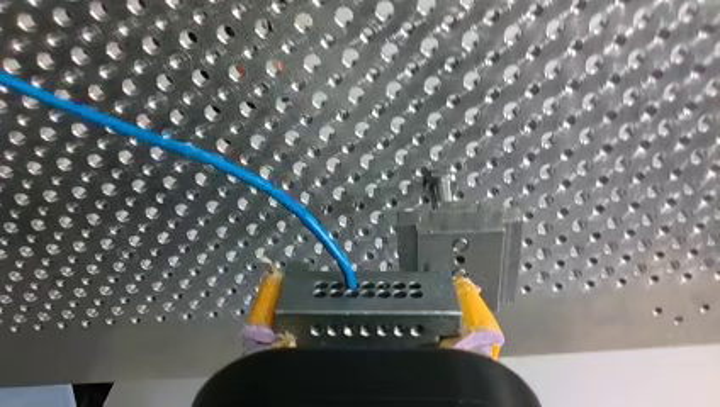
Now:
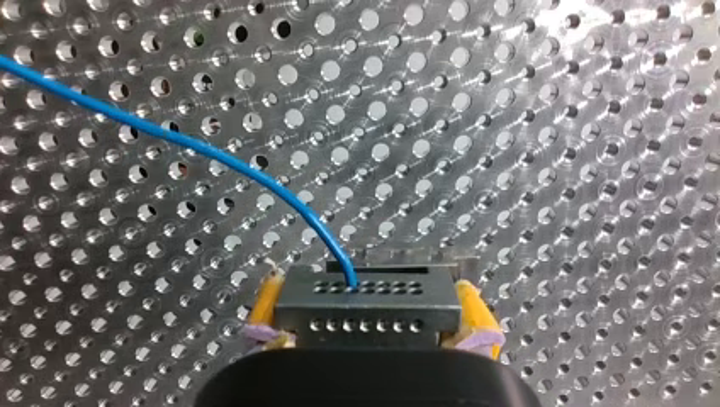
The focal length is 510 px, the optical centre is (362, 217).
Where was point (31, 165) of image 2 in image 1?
[118, 108]
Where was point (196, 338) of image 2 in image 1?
[274, 244]
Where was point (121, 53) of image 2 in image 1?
[186, 3]
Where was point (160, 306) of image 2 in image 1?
[242, 220]
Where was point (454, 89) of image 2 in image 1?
[504, 21]
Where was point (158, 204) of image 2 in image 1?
[233, 138]
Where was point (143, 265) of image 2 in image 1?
[224, 188]
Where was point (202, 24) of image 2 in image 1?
out of view
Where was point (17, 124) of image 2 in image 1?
[101, 73]
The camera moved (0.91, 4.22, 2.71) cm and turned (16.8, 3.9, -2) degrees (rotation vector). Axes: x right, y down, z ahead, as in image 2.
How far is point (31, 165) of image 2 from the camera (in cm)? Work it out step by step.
In image 1: (118, 108)
Lens distortion: small
Without the rotation = (118, 108) rotated by (-16.8, -3.9, 2) degrees = (81, 249)
Parallax in y = 249 - 165 = 84 px
Pixels from centre = 249 - 217 = 32 px
Depth = (focal length * move down - pixels from centre * move ahead) / parallax = (510 * 4.22 - 32 * 2.71) / 84 = (2152.2 - 86.72) / 84 = 2065.48 / 84 = 24.6 cm
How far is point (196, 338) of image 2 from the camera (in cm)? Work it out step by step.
In image 1: (274, 244)
Lens distortion: small
Without the rotation = (274, 244) rotated by (-16.8, -3.9, 2) degrees = (227, 398)
Parallax in y = 398 - 338 = 60 px
Pixels from centre = 398 - 217 = 181 px
Depth = (focal length * move down - pixels from centre * move ahead) / parallax = (510 * 4.22 - 181 * 2.71) / 60 = (2152.2 - 490.51) / 60 = 1661.69 / 60 = 27.7 cm
